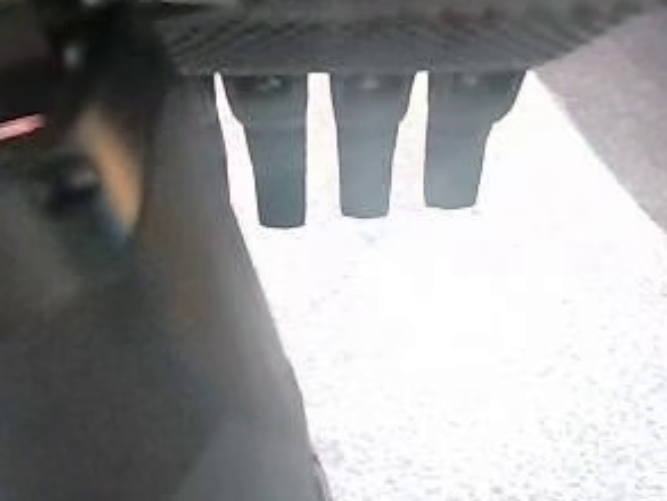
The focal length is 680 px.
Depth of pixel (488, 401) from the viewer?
529 mm

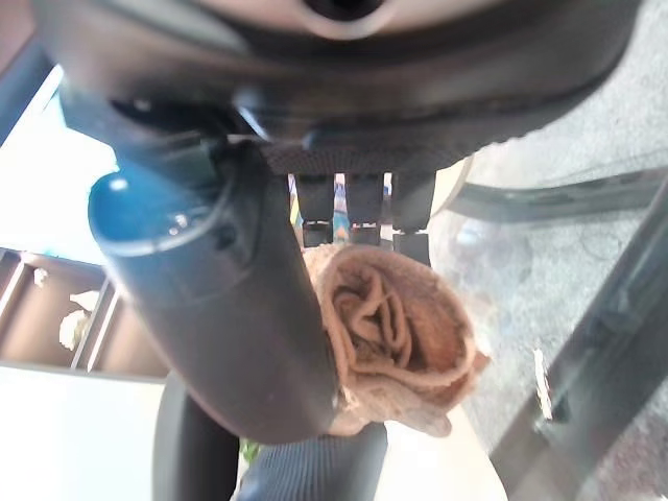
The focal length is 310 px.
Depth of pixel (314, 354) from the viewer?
75 mm

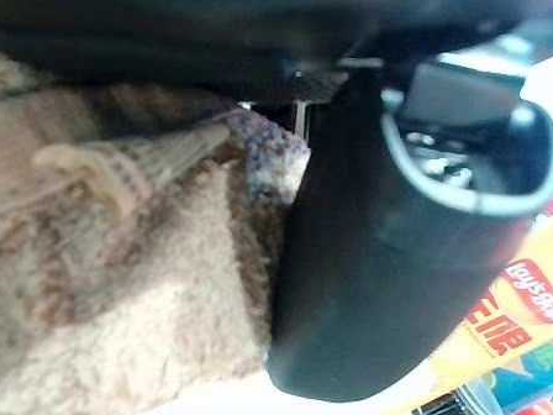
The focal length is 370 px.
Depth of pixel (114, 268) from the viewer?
69 mm

